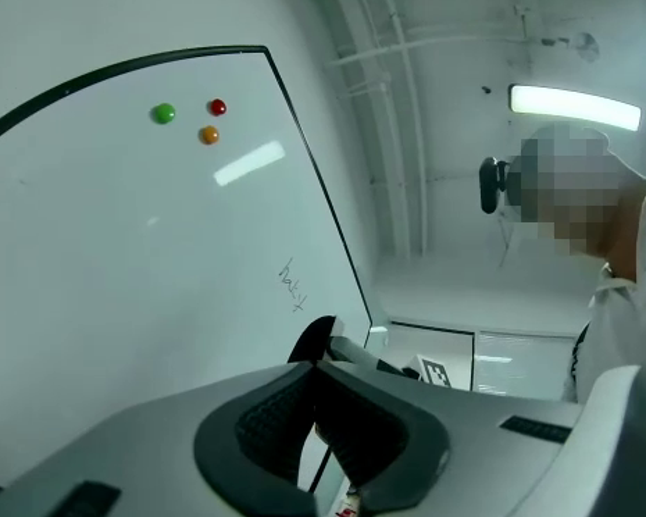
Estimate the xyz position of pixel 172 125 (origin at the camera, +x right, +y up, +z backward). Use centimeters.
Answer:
(-21.8, 20.1, -23.7)

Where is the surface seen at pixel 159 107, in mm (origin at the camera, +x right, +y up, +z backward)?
(-227, 218, -209)

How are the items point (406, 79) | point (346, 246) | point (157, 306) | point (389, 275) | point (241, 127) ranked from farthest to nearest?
point (389, 275), point (406, 79), point (346, 246), point (241, 127), point (157, 306)

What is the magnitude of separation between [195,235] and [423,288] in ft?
8.759

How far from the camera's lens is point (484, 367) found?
1.678 m

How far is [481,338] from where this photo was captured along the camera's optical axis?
1.837m

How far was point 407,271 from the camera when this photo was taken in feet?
8.914

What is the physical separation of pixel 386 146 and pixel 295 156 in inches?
69.04

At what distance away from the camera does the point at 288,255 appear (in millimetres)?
482

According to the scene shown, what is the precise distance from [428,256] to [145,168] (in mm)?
3063

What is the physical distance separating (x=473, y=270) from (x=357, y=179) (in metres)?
1.880

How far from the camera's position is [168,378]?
9.26 inches

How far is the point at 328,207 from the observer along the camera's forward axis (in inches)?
25.42

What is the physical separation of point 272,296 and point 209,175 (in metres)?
0.269

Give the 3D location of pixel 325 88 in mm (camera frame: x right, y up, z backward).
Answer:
(41, 1272, -1325)

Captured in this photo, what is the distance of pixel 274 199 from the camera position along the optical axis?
0.436 meters

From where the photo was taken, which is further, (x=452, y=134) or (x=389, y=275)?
(x=389, y=275)

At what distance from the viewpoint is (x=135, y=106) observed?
0.603 ft

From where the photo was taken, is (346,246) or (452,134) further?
(452,134)

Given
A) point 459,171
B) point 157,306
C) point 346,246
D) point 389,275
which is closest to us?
point 157,306

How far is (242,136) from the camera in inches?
13.90

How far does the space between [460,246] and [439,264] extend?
1.351 ft

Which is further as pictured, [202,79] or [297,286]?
[297,286]
